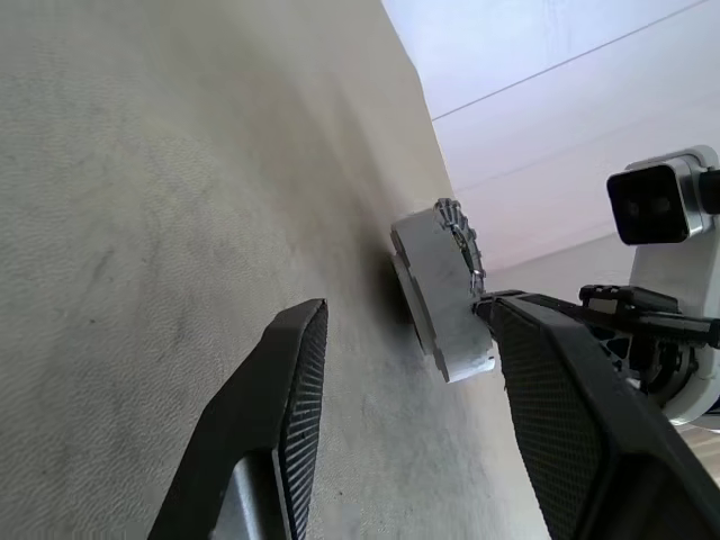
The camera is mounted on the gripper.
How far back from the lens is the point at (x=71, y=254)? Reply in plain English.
The distance between the lens and the point at (x=71, y=254) is 88 millimeters.

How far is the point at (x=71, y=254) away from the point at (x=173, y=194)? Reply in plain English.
The straight-line distance between the point at (x=71, y=254) and the point at (x=173, y=194) is 36 millimeters.

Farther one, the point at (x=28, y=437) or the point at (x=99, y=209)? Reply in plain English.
Ranking the point at (x=28, y=437) and the point at (x=99, y=209) by depth, the farther comes out as the point at (x=99, y=209).

